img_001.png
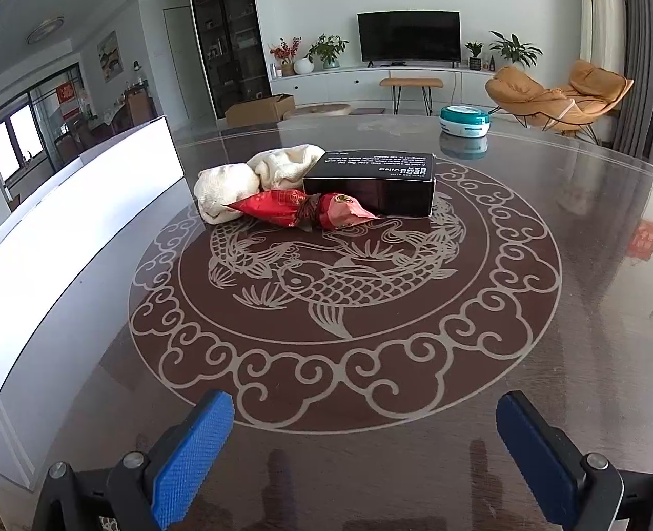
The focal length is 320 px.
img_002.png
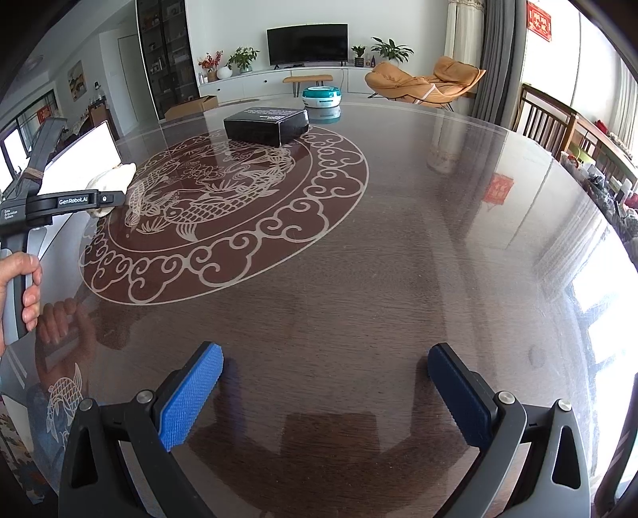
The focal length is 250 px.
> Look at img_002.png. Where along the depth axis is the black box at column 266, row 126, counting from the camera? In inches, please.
9.7
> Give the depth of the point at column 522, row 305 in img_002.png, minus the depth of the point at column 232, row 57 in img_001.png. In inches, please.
-103.8
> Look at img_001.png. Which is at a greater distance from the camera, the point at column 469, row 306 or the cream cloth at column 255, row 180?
cream cloth at column 255, row 180
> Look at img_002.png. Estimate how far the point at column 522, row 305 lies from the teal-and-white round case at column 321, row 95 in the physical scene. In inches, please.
17.0
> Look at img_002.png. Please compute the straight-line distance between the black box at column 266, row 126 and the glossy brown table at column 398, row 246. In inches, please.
8.4
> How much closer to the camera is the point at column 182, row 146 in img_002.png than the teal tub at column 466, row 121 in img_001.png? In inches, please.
2.3
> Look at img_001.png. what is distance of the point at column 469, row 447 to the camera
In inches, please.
4.2
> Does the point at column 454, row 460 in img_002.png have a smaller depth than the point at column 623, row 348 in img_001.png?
yep
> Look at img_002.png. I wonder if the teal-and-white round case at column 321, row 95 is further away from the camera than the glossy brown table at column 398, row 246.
yep
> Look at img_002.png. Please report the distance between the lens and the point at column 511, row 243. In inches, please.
6.3
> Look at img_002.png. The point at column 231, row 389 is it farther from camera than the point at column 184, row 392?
yep
